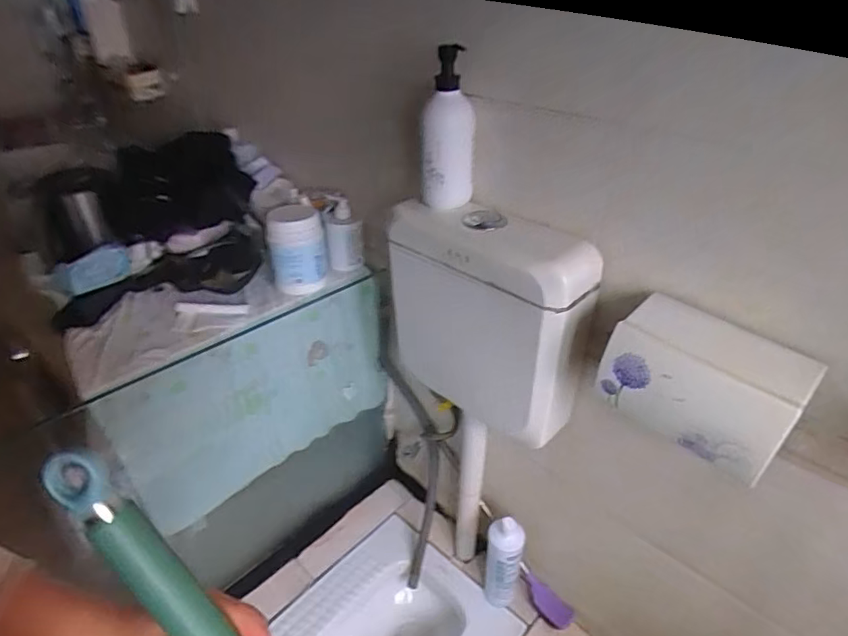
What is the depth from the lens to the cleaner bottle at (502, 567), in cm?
114.6
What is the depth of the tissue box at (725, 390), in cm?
62.9
